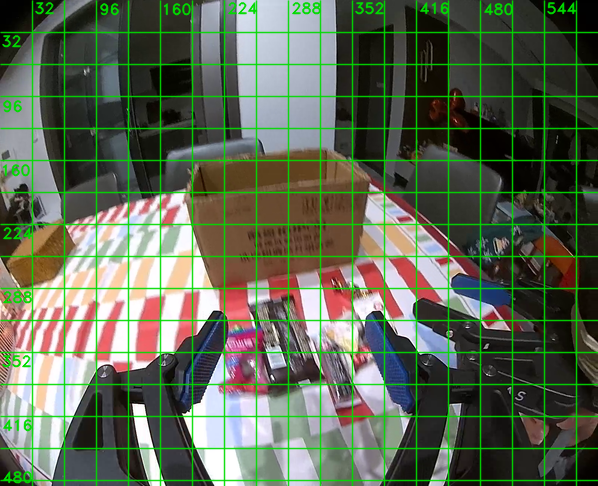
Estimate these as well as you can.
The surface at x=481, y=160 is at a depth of 1.94 meters.
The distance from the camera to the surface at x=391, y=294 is 0.32 meters.
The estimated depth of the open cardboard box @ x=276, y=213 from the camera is 0.28 meters.
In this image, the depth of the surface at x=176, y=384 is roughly 0.06 meters.
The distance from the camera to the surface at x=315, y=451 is 0.16 meters.
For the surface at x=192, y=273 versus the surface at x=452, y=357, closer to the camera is the surface at x=452, y=357.
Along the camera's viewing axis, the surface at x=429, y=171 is 0.75 meters out.
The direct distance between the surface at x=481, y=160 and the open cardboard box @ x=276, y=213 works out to 3.02 meters.
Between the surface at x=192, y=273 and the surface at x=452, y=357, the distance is 0.42 meters.
